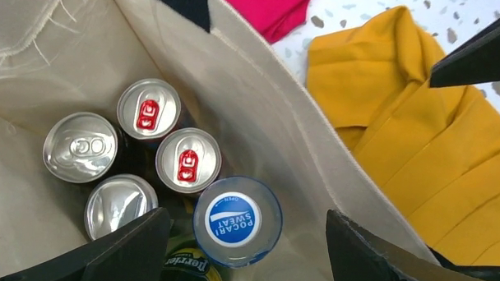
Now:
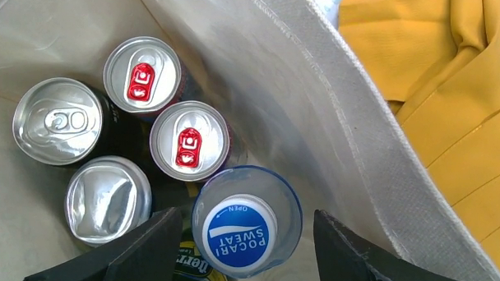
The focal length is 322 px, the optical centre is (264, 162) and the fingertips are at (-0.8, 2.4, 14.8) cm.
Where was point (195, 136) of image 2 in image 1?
[193, 156]
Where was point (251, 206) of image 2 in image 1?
[241, 197]
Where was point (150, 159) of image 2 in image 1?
[156, 176]
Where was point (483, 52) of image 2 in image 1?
[424, 85]
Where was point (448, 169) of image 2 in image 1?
[407, 180]
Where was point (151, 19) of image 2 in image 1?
[154, 66]
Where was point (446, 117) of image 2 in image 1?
[401, 138]
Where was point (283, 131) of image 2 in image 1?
[264, 150]
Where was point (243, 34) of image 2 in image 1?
[230, 74]
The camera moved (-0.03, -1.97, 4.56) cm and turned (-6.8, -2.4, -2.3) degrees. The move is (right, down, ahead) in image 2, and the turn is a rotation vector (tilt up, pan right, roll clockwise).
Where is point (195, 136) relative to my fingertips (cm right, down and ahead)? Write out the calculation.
Match in image 1: (193, 156)
Lens distortion: small
Without the rotation = (193, 156) rotated by (6.8, 2.4, 2.3) degrees = (207, 115)
Shift in y = 115 - 136 = -21 px
Pixels from centre = 115 - 162 = -47 px
Depth = (focal length * move down - pixels from centre * move ahead) / shift = (322 * (-1.97) - (-47) * 4.56) / (-21) = (-634.34 - (-214.32)) / (-21) = -420.02 / (-21) = 20.0 cm
Right of the camera = (x - centre x) * depth / focal length = (195 - 264) * 20.0 / 322 = -4.3 cm
Down from the camera = (y - centre y) * depth / focal length = (136 - 162) * 20.0 / 322 = -1.6 cm
Offset = (right, down, depth) - fingertips = (-4.3, -1.6, 20.0) - (-0.8, 2.4, 14.8) = (-3.5, -4.0, 5.2) cm
Would closing now pinch that exact spot? no
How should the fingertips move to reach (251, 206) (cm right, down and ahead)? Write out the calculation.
Match in image 1: (241, 197)
Lens distortion: small
Without the rotation = (241, 197) rotated by (6.8, 2.4, 2.3) degrees = (254, 158)
Shift in y = 158 - 206 = -48 px
Pixels from centre = 158 - 162 = -4 px
Depth = (focal length * move down - pixels from centre * move ahead) / shift = (322 * (-1.97) - (-4) * 4.56) / (-48) = (-634.34 - (-18.24)) / (-48) = -616.1 / (-48) = 12.8 cm
Right of the camera = (x - centre x) * depth / focal length = (251 - 264) * 12.8 / 322 = -0.5 cm
Down from the camera = (y - centre y) * depth / focal length = (206 - 162) * 12.8 / 322 = 1.7 cm
Offset = (right, down, depth) - fingertips = (-0.5, 1.7, 12.8) - (-0.8, 2.4, 14.8) = (0.3, -0.7, -2.0) cm
Would closing now pinch that exact spot? no
